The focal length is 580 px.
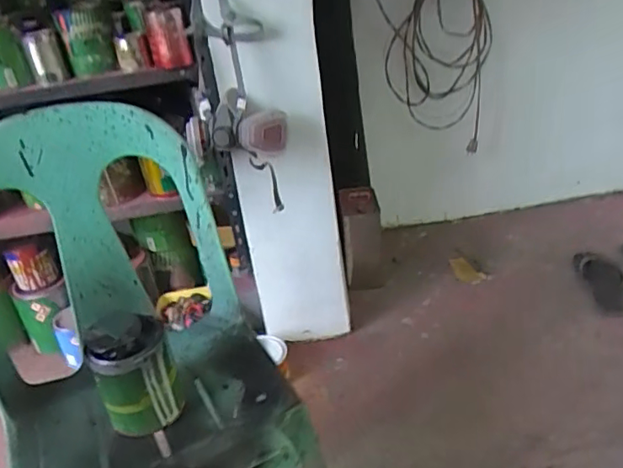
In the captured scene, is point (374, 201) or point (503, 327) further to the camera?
point (374, 201)

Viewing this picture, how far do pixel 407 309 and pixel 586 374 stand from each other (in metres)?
0.48

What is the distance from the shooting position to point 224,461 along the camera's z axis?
0.71m

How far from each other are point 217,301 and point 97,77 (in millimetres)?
722

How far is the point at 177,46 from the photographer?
4.403 ft

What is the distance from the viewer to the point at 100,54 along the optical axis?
1403 mm

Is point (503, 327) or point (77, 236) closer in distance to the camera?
point (77, 236)

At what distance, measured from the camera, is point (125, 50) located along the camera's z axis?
55.94 inches

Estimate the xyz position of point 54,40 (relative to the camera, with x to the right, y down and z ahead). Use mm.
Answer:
(-618, -464, 1382)

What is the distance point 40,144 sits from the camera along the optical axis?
0.92 meters

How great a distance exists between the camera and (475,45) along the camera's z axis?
1.62m

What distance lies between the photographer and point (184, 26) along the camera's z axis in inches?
51.40

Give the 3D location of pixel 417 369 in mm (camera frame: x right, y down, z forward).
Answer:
(254, 323, 1373)

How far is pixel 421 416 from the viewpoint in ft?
4.14

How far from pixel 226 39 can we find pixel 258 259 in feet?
1.72

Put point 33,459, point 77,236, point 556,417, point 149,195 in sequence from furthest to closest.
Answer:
1. point 149,195
2. point 556,417
3. point 77,236
4. point 33,459

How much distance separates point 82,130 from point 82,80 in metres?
0.52

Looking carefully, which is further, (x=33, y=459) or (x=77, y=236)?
(x=77, y=236)

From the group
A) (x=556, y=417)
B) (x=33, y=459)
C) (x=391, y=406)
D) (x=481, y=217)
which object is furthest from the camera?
(x=481, y=217)

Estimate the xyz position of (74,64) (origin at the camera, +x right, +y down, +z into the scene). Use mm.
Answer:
(-583, -417, 1415)

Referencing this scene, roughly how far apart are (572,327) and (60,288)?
4.508 feet

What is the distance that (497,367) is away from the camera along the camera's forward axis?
1.30 m

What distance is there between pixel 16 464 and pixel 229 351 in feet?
1.08
